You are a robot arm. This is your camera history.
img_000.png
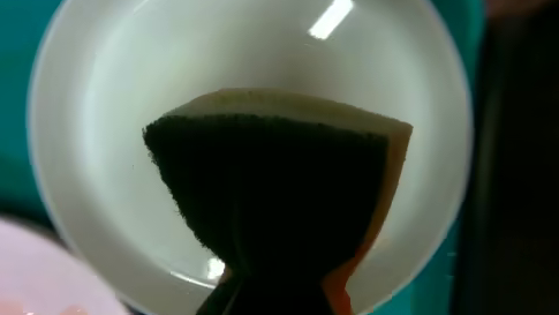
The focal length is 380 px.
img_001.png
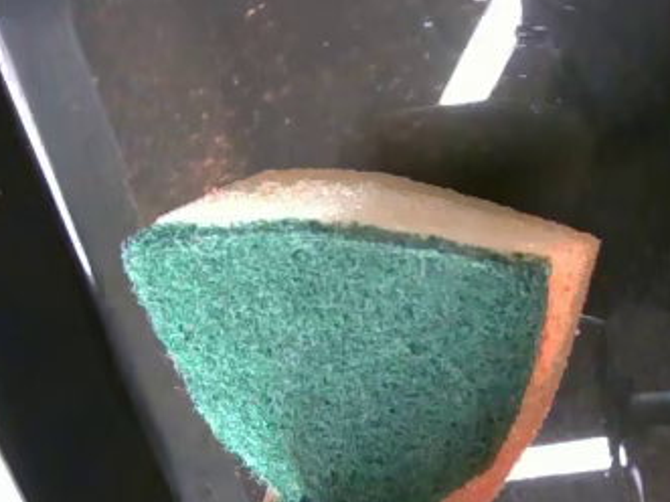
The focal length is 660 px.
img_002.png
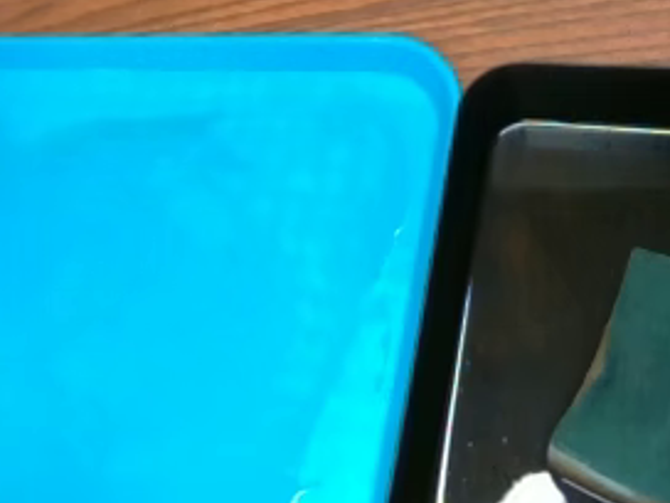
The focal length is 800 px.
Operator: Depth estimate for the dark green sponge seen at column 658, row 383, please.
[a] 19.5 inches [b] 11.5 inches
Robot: b
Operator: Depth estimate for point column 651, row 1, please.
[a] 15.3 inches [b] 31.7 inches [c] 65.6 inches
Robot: a
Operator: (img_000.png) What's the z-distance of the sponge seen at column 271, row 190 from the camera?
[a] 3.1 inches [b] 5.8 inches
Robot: a
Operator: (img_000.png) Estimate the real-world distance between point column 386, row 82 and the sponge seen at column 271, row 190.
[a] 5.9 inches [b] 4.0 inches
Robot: b
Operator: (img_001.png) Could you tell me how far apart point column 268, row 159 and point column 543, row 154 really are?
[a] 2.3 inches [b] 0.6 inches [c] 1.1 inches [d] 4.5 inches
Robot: a
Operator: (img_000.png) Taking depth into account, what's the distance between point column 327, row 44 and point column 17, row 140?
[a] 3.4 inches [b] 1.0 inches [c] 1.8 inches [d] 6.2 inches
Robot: d
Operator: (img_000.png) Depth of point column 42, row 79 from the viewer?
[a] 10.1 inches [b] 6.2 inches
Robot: b
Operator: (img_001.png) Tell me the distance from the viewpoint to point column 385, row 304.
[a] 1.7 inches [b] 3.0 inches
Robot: b
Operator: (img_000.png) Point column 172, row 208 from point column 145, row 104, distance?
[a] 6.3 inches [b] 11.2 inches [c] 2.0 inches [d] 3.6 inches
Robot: c
